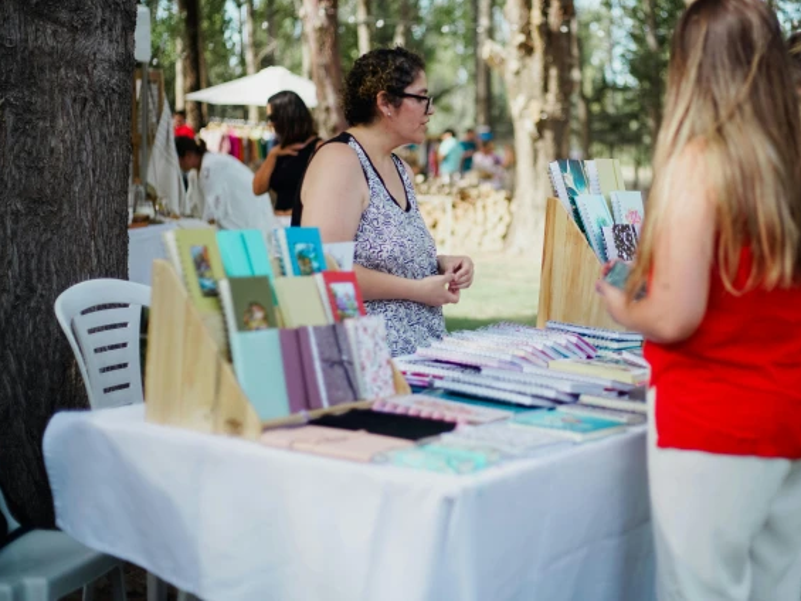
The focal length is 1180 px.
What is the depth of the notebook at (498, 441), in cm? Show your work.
Opposite edges: (438, 440), (572, 443)
Real size ≈ 28.5 cm
Size in the image = sqrt((572 - 438)^2 + (443 - 440)^2) = 134 px
Distance = focal length * real size / size in the image = 1180 * 28.5 / 134 = 251.0 cm
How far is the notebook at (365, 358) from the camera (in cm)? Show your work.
Opposite edges: (357, 317), (374, 400)
Real size ≈ 20.2 cm
Size in the image = sqrt((374 - 357)^2 + (400 - 317)^2) = 85 px
Distance = focal length * real size / size in the image = 1180 * 20.2 / 85 = 280.4 cm
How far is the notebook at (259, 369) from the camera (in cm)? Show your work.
Opposite edges: (254, 330), (266, 421)
Real size ≈ 19.7 cm
Size in the image = sqrt((266 - 254)^2 + (421 - 330)^2) = 92 px
Distance = focal length * real size / size in the image = 1180 * 19.7 / 92 = 252.7 cm
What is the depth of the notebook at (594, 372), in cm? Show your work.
Opposite edges: (549, 362), (647, 380)
Real size ≈ 27.3 cm
Size in the image = sqrt((647 - 549)^2 + (380 - 362)^2) = 100 px
Distance = focal length * real size / size in the image = 1180 * 27.3 / 100 = 322.1 cm
